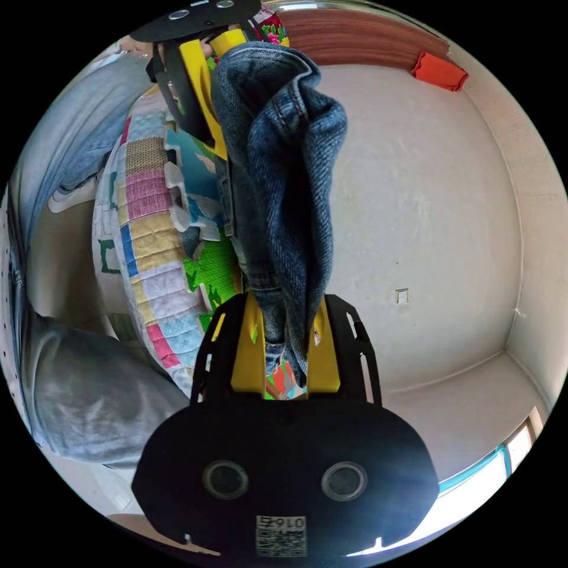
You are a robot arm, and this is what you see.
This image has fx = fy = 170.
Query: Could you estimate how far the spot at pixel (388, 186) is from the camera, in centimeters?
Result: 102.0
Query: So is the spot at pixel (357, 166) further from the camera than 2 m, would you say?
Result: No.
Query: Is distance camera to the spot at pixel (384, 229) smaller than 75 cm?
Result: No.
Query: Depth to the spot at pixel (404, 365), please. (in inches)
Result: 57.9
